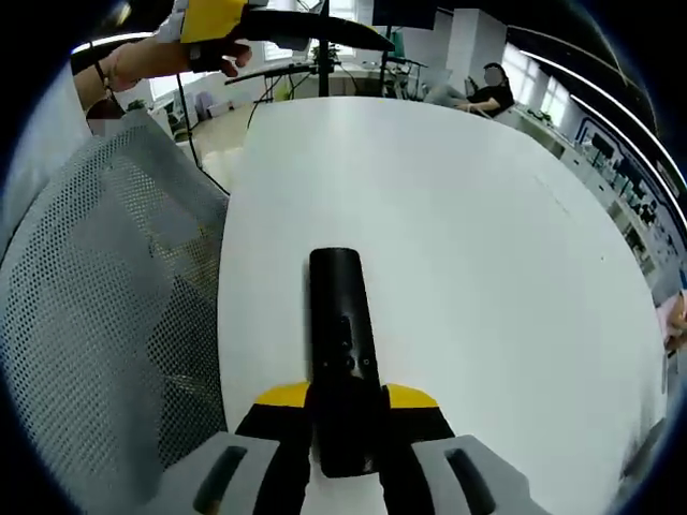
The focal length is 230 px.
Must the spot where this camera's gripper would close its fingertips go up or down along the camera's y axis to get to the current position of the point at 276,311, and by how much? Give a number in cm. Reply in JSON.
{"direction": "up", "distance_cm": 2.6}

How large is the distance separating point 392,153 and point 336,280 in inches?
10.00

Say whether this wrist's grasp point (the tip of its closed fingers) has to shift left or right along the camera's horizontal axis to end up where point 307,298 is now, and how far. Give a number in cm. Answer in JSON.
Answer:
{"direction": "left", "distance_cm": 3.9}

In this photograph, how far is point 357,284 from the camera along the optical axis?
140 mm

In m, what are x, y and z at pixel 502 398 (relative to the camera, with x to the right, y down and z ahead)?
(0.121, 0.097, 0.121)

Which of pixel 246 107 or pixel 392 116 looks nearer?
pixel 392 116

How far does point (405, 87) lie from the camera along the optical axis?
1.452 meters

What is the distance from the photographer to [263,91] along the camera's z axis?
8.193ft

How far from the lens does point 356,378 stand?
0.107 meters

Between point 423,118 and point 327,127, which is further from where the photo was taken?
point 423,118

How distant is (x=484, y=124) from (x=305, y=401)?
84.9 cm

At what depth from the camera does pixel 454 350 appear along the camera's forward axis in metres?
0.145

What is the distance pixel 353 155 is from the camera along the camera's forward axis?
0.289 m

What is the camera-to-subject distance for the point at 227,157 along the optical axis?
5.602ft

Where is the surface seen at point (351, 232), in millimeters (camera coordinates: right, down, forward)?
(6, -36, 203)

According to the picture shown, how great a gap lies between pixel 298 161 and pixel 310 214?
11.3cm

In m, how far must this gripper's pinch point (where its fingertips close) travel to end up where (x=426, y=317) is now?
0.064

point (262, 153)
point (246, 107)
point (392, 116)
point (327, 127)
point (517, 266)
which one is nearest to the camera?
point (517, 266)

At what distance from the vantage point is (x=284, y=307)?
161 mm

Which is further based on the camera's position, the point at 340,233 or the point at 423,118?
the point at 423,118

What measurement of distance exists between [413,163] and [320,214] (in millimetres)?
172

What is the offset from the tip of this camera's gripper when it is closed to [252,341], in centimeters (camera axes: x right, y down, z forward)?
(-7.6, -0.6, 1.7)

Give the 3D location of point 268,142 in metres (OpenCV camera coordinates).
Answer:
(-0.127, -0.217, 0.317)

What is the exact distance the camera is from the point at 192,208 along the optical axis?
186mm

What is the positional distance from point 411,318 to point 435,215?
0.125 m

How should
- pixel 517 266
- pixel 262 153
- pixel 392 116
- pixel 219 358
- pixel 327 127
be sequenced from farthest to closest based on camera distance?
pixel 392 116
pixel 327 127
pixel 262 153
pixel 517 266
pixel 219 358

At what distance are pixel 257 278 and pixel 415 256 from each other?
13.6cm
